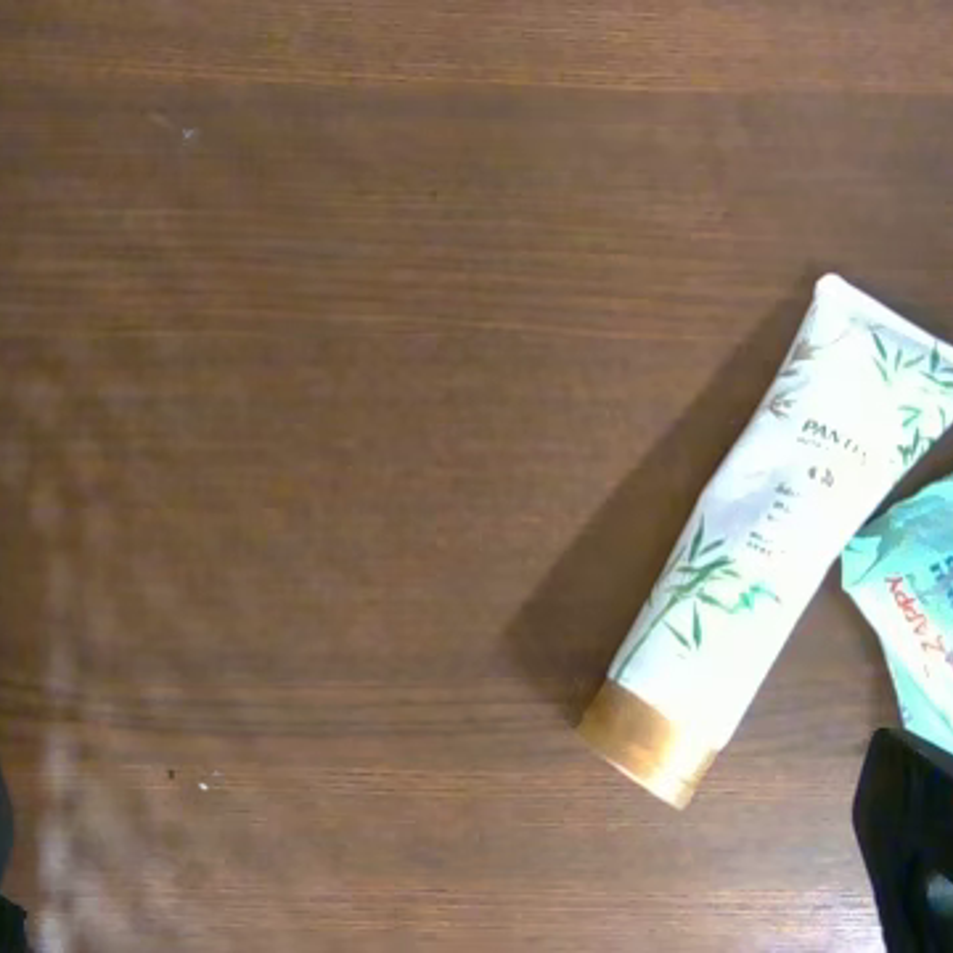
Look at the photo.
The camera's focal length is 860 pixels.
<question>Estimate the left/right move needed to align the gripper with the tube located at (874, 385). In cm, please.</question>
<answer>right: 16.8</answer>
<question>what's the forward distance to the tube from the fingertips along the gripper's axis
In cm, please. Leave out the unit.</question>
<answer>24.3</answer>
